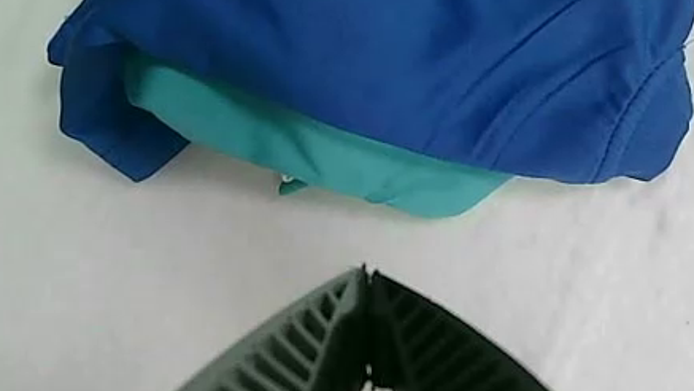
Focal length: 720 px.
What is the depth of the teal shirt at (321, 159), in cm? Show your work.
Real size ≈ 13.7 cm
Endpoints: (126, 94), (469, 208)
Size in the image = √((469 − 126)² + (208 − 94)²) = 361 px
Depth = focal length × real size ÷ size in the image = 720 × 13.7 ÷ 361 = 27.3 cm
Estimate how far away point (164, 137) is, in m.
0.309
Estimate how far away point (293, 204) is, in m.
0.314
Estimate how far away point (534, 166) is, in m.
0.267
